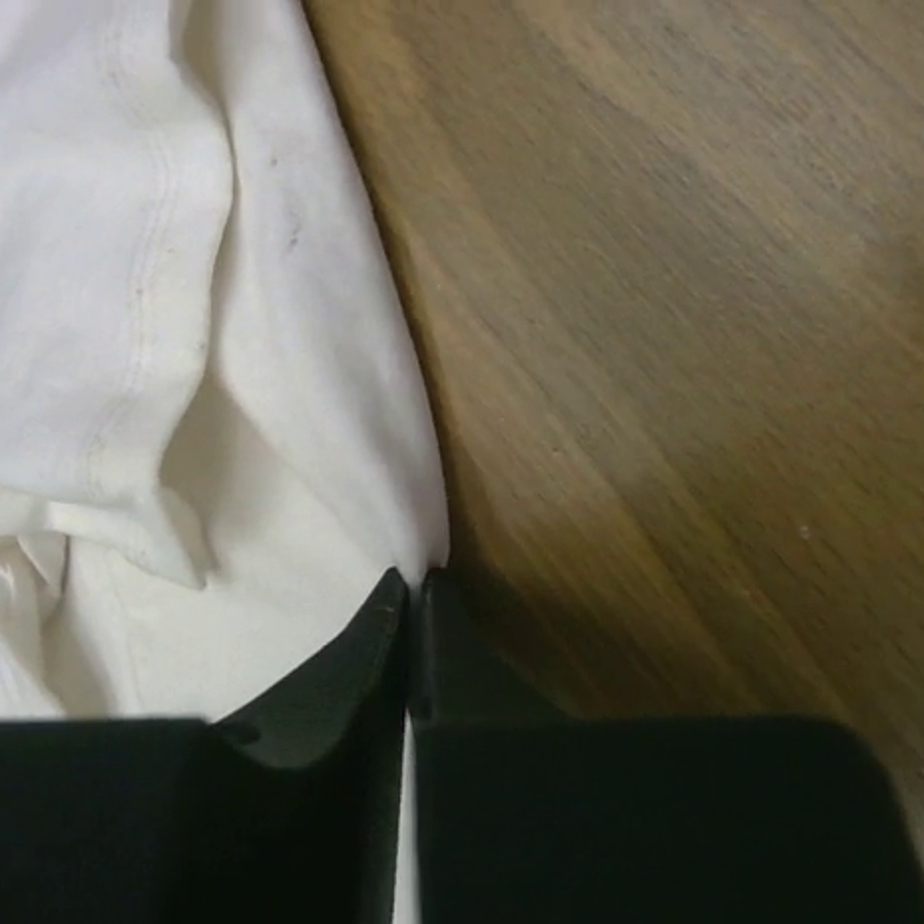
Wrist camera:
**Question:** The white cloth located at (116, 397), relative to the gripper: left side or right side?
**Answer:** I'm going with left.

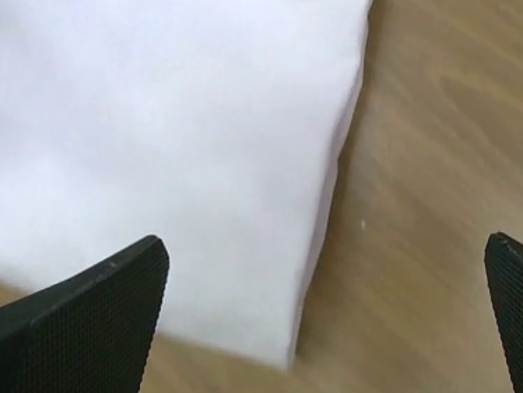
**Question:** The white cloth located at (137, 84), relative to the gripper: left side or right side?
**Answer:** I'm going with left.

